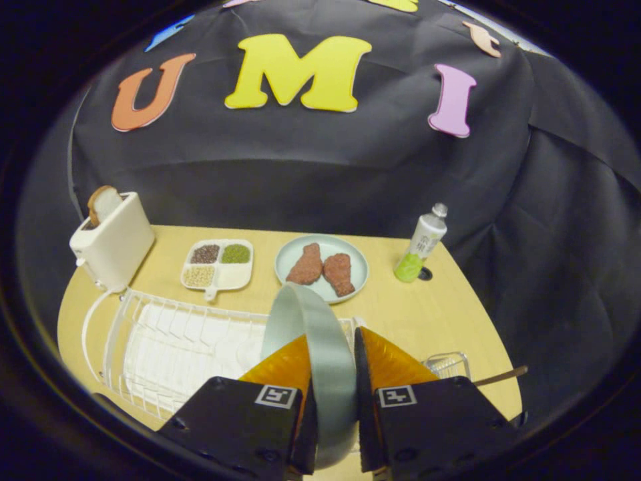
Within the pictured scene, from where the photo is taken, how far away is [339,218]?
69.0 centimetres

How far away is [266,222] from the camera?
677mm

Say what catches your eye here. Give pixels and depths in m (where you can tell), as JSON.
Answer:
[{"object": "green bottle", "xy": [420, 244], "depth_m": 0.401}, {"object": "small wire basket", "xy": [448, 365]}, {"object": "white wire dish rack", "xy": [175, 341]}, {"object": "pale grey-green plate", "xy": [308, 327]}, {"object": "wooden table", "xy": [442, 314], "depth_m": 0.393}, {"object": "white toaster", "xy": [115, 244]}]

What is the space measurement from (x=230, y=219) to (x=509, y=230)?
3.532 ft

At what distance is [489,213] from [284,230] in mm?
831

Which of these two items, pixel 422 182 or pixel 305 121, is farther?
pixel 422 182

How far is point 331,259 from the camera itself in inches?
19.80

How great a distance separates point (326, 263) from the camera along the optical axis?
0.490 metres

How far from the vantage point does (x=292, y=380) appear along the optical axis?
80 mm

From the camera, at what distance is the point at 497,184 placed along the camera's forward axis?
603 mm

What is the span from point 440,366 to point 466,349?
12.6 cm

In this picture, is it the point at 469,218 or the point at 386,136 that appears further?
the point at 469,218

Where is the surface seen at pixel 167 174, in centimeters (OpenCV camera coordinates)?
(-48.3, -23.4, 50.8)

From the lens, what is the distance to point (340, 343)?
0.341ft

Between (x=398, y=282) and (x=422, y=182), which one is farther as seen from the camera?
(x=422, y=182)

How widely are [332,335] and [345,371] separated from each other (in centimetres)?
2.6

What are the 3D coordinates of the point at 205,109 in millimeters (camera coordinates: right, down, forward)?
(-325, -404, 407)

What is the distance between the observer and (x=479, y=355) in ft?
0.943
